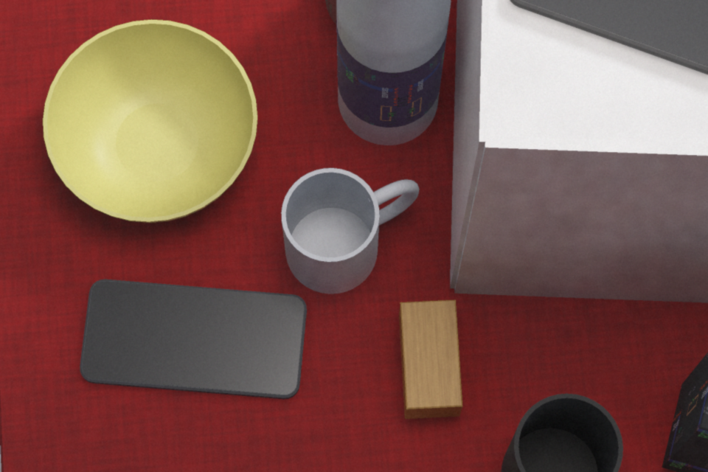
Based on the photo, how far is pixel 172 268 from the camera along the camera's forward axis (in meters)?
1.399

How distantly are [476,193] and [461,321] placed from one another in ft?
0.795

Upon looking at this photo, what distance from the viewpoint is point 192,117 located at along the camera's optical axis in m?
1.428

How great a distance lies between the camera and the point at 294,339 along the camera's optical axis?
4.514 ft

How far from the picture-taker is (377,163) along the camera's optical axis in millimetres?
1423

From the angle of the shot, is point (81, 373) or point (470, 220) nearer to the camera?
point (470, 220)

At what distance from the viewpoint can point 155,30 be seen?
55.22 inches

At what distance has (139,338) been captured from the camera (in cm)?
137.6

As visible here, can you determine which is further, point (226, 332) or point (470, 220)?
point (226, 332)

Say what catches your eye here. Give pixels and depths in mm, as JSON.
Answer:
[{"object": "mug", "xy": [337, 226], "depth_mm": 1405}, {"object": "phone", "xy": [193, 338], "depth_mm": 1376}]

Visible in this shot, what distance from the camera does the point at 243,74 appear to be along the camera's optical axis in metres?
1.384

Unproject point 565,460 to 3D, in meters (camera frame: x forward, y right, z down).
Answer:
(1.356, 0.151, 0.161)

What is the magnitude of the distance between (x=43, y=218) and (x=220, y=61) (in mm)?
176

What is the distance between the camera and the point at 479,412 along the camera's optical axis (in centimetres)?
137.0

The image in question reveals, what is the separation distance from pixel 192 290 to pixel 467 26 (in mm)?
287

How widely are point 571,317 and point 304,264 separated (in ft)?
0.673

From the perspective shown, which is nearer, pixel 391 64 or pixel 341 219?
pixel 391 64

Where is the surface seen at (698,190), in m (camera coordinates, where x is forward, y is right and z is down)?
(1.141, 0.207, -0.027)
